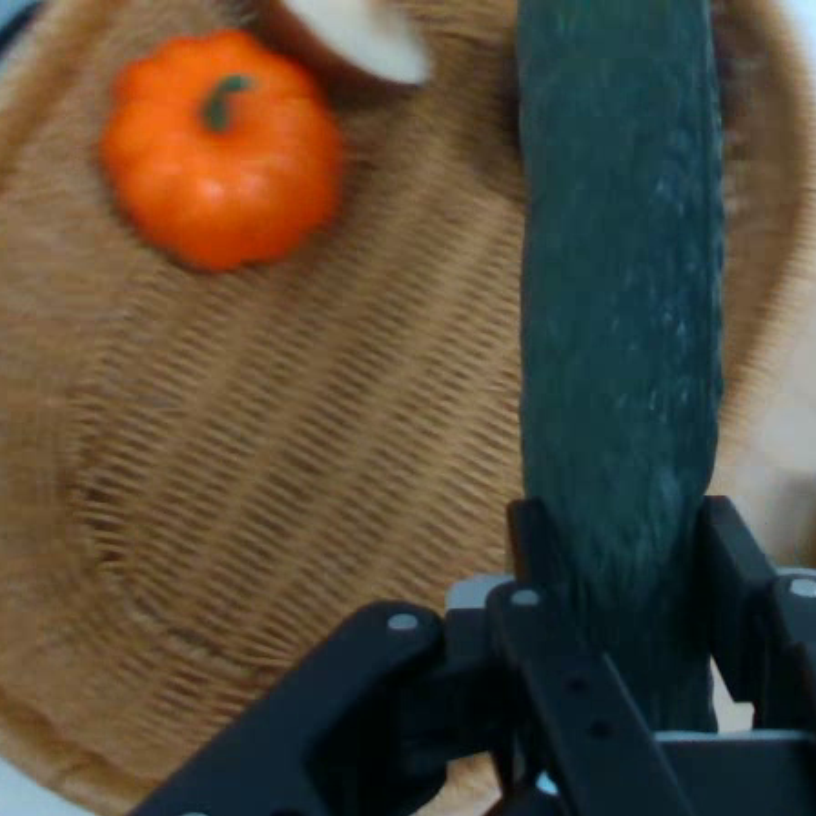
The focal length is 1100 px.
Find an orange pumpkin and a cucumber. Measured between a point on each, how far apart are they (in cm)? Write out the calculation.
Orange pumpkin: pixel (223, 144), depth ~ 38.7 cm
Cucumber: pixel (616, 73), depth ~ 18.2 cm
Gap across the image ~ 11.4 cm
Depth gap = 38.7 - 18.2 = 20.5 cm
Straight-line distance = sqrt(gap across the image**2 + depth gap**2) = sqrt(11.4**2 + 20.5**2) = 23.5 cm
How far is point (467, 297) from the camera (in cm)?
42.3
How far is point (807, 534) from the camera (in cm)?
40.5
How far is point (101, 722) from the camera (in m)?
0.37
